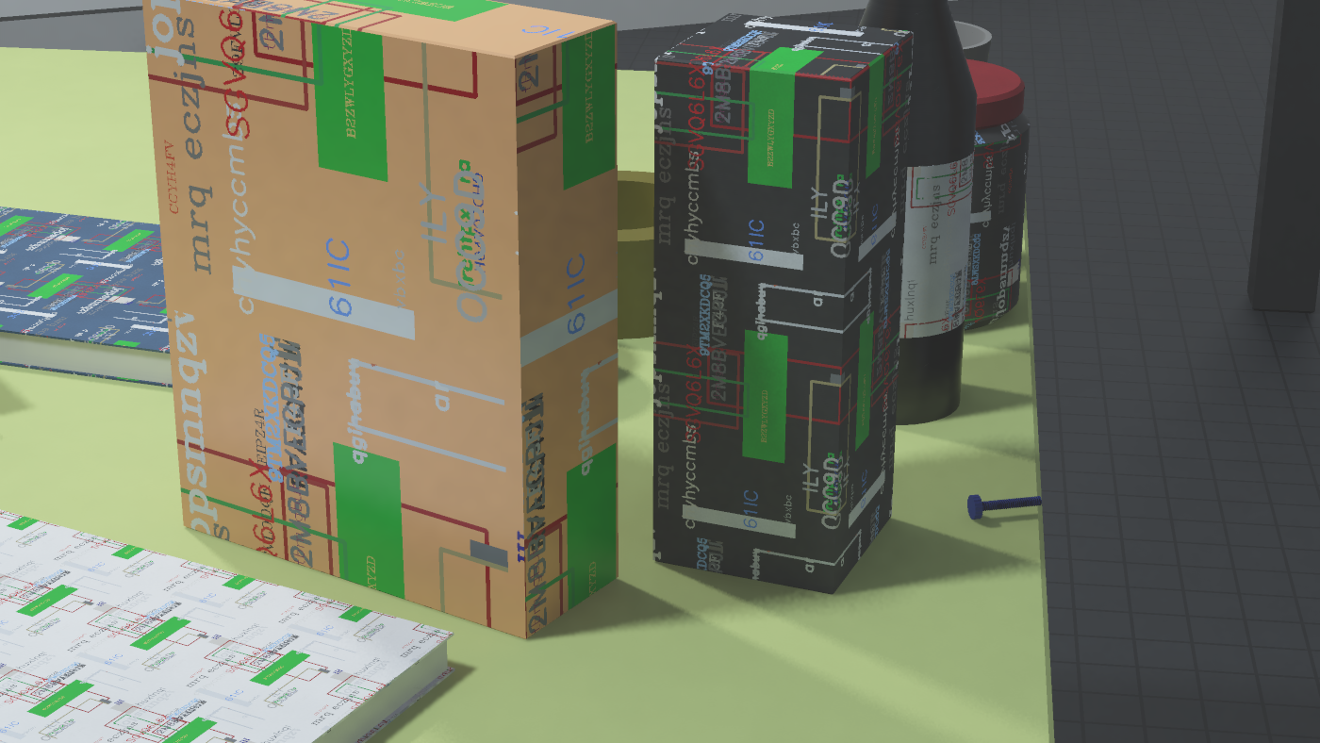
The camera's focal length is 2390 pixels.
### Is the spot at pixel column 59, row 296 set back farther from the camera than the box near column 395, row 291? Reply YES or NO.
YES.

### At what distance from the camera does the bolt near column 981, row 506 appear (centimeters)?
92.8 cm.

### From where this photo was taken, how far away is the spot at pixel column 517, row 307 (centimeters)?
79.4 cm.

### How far is the spot at pixel column 280, row 201 from me, looking through this camera (centimeters)?
83.9 cm.

### how far away is the spot at pixel column 675, row 667 from the camera in this shot
[centimeters]
82.4 cm.

### What's the spatial distance between the box near column 395, row 291 and the spot at pixel column 59, row 296 (centimeters)?
34.5 cm.

